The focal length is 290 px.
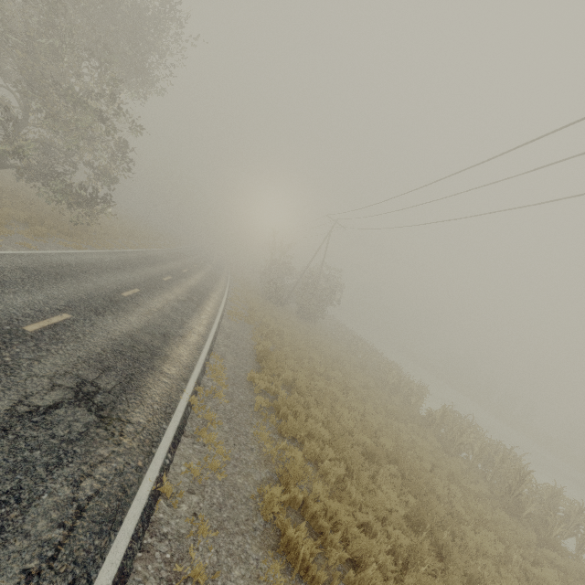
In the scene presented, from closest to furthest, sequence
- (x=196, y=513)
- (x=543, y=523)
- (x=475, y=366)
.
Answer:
1. (x=196, y=513)
2. (x=543, y=523)
3. (x=475, y=366)

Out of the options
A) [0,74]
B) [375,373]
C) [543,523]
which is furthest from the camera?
[375,373]

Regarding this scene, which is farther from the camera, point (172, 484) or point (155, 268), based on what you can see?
point (155, 268)

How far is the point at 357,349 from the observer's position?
28062 mm

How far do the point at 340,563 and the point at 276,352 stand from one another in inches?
363

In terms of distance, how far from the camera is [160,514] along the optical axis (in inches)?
167

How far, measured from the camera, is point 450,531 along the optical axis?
7.68m

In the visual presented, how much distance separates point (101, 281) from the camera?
11305 millimetres

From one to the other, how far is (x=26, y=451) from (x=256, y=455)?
4192 mm

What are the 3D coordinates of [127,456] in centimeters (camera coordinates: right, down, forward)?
(-264, 263, 469)

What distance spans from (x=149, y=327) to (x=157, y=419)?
14.6 feet

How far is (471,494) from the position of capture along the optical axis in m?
9.81

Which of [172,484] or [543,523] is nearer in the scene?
[172,484]

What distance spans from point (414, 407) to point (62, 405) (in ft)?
58.1

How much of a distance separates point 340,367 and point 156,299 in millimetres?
12021

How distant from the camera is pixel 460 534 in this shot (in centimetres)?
748

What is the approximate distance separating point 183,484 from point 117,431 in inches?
56.8

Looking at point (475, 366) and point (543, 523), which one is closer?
point (543, 523)

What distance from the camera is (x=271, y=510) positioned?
5.11 meters

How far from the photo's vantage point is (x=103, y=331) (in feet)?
25.7

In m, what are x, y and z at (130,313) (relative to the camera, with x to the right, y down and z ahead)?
(-5.47, 0.69, 9.87)
